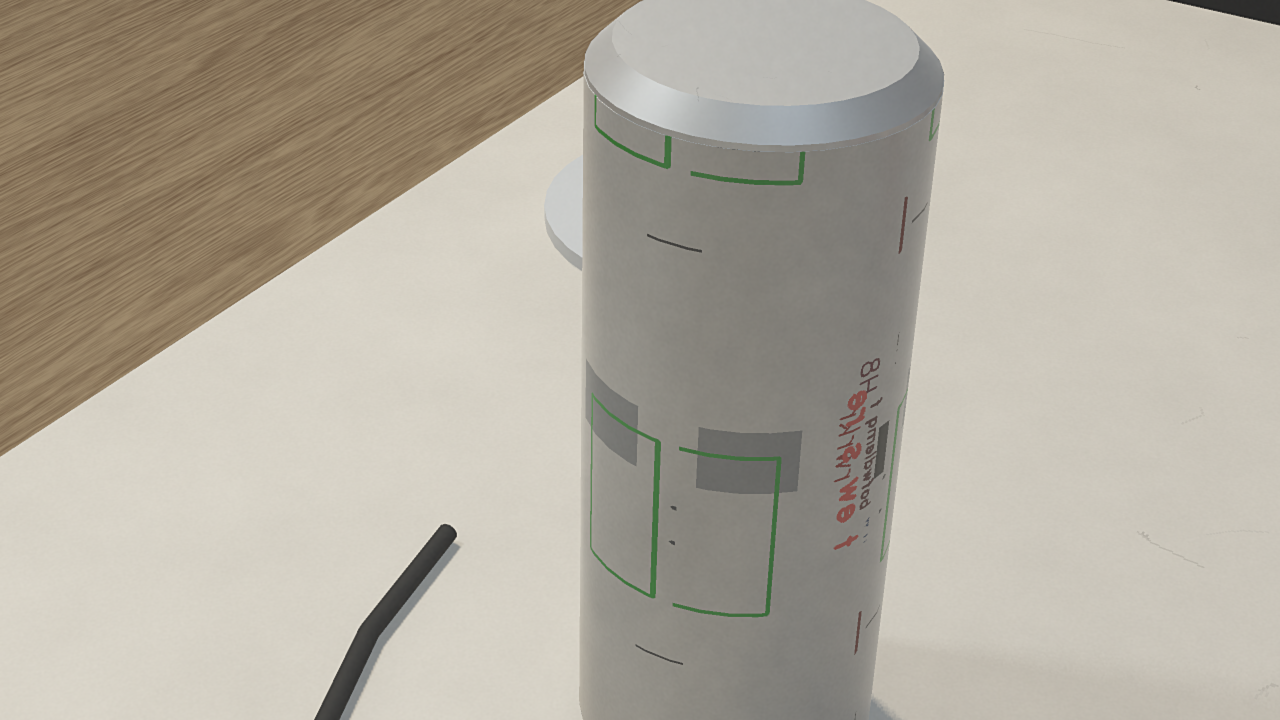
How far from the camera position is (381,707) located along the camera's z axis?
354mm

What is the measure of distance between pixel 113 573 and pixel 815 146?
0.192 m

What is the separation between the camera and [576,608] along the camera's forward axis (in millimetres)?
379

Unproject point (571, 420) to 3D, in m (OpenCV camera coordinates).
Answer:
(-0.015, 0.014, 0.433)

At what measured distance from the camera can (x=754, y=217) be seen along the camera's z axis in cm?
26.7

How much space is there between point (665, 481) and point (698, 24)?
0.228 feet

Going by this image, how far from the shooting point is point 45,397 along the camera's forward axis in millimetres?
1644

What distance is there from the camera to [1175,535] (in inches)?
15.84

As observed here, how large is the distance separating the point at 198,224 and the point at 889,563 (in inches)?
62.84

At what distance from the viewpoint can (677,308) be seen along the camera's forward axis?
0.915 ft

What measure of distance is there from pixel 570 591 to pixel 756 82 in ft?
0.477

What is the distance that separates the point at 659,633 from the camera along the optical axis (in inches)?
12.34

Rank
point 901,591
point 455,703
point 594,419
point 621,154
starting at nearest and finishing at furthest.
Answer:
point 621,154
point 594,419
point 455,703
point 901,591

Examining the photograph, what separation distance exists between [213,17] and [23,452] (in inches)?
78.69

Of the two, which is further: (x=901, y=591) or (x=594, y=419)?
(x=901, y=591)

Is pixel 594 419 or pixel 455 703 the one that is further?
pixel 455 703

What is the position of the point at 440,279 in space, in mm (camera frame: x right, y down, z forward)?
(-50, -20, 483)

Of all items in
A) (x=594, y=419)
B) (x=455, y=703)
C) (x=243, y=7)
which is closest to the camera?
(x=594, y=419)

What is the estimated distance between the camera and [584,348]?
0.304 m

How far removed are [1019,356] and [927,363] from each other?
2.3 centimetres

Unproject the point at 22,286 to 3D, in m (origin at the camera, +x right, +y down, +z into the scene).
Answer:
(-0.577, -0.069, 1.796)

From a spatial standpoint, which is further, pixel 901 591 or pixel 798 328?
pixel 901 591

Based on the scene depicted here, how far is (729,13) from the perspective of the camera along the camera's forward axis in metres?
0.289
